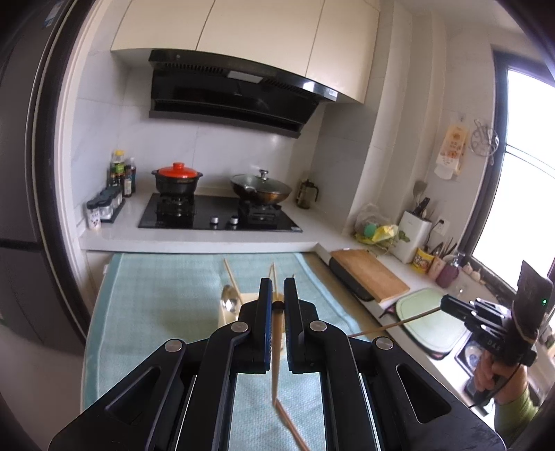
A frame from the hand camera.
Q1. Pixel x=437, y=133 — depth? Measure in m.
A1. 0.848 m

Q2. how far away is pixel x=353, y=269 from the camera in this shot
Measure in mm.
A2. 774 mm

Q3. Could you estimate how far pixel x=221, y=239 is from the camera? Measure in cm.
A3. 80.2 cm

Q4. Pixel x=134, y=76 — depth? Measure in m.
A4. 0.752 m

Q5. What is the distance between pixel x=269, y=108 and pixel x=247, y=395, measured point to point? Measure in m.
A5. 1.197 m

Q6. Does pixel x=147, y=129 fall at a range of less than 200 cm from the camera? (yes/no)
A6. yes

